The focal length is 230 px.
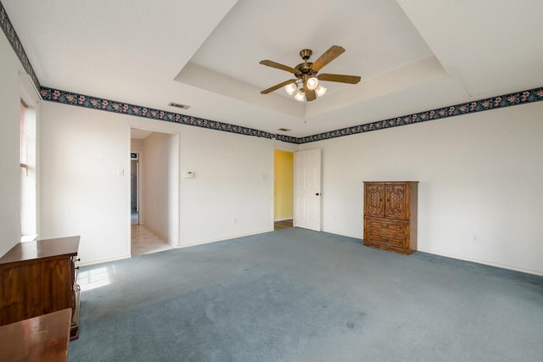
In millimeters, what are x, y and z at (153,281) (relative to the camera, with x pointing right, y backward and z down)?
(-1449, -2895, 1234)

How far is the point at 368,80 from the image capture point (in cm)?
340

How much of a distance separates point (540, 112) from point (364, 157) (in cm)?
248

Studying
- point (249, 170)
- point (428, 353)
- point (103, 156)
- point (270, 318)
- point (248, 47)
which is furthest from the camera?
point (249, 170)

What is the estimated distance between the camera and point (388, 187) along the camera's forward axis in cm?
421

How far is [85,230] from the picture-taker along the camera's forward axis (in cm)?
339

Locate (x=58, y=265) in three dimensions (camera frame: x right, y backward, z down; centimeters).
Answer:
(-163, -179, 65)

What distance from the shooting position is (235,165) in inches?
200

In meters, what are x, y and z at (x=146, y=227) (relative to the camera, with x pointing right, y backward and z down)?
(-3.32, -6.23, 1.24)

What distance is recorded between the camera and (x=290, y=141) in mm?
6188

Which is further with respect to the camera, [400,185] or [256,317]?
[400,185]

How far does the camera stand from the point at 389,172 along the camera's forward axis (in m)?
4.60

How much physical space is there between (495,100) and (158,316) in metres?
5.10

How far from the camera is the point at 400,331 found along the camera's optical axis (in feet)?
6.34

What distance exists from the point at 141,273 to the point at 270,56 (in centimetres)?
323

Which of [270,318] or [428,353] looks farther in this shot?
[270,318]

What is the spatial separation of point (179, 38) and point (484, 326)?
143 inches

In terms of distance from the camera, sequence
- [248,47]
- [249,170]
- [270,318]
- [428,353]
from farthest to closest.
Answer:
1. [249,170]
2. [248,47]
3. [270,318]
4. [428,353]

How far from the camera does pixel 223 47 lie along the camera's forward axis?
2.63 m

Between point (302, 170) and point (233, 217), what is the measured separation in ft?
7.34

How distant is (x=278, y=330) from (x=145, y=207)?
5.67m

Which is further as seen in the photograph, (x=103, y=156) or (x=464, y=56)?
(x=103, y=156)

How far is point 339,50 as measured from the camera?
201 cm
